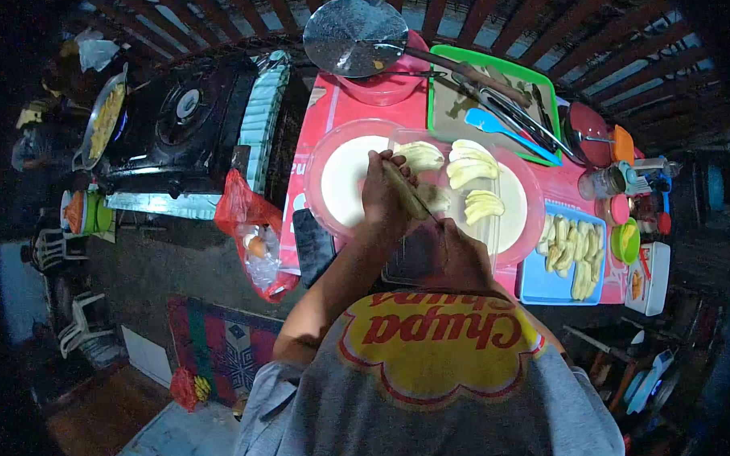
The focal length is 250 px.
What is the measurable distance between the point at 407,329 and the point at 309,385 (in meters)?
0.103

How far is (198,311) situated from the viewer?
133.2 centimetres

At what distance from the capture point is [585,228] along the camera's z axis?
45.9 cm

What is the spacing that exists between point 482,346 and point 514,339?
0.125 feet

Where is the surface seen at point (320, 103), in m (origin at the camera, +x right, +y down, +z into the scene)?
(-0.107, -0.294, 0.526)

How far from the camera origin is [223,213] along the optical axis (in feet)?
1.759

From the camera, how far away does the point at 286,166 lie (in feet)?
2.276

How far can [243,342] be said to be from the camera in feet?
4.231

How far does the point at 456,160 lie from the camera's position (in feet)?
1.344

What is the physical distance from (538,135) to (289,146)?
27.62 inches

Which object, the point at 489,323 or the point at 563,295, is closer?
the point at 489,323

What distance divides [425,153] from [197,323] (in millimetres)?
1753

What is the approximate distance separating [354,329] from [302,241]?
0.314 metres

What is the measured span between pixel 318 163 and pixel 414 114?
0.837 ft

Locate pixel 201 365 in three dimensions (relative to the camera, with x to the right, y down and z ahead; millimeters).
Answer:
(-1283, 1030, 1368)

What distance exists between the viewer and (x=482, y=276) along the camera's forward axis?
0.302m

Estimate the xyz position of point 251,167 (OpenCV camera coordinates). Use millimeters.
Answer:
(-276, -149, 545)

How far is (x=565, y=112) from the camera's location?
44.9cm

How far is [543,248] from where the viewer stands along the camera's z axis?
45.9 cm

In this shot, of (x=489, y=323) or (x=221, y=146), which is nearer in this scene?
(x=489, y=323)
